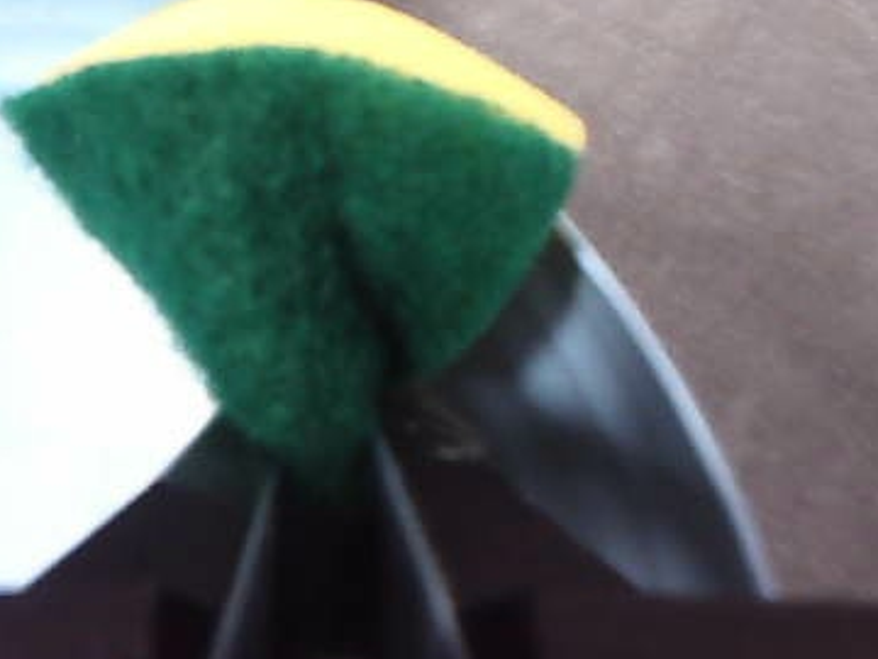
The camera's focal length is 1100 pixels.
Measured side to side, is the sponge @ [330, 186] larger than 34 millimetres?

yes

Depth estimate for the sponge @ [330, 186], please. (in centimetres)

10.8 centimetres

